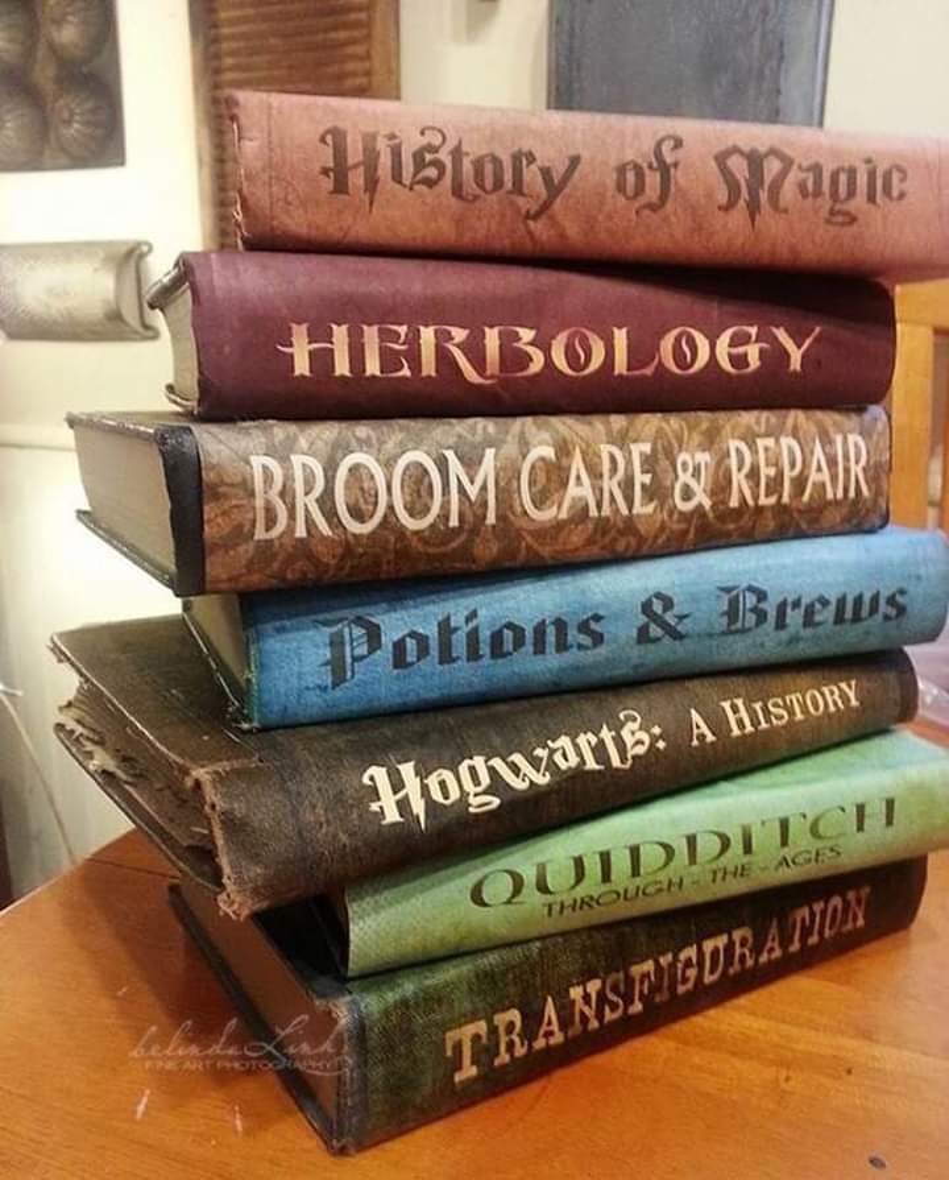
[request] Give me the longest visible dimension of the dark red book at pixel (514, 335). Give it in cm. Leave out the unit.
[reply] 20.5
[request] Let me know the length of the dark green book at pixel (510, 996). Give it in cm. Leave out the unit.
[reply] 19.8
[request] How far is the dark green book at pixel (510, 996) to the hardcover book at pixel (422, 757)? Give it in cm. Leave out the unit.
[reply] 7.4
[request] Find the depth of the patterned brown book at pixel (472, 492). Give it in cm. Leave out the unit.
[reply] 46.9
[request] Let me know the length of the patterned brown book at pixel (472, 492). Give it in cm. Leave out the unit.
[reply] 22.6
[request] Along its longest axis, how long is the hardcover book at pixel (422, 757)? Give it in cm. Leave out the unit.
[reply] 23.1
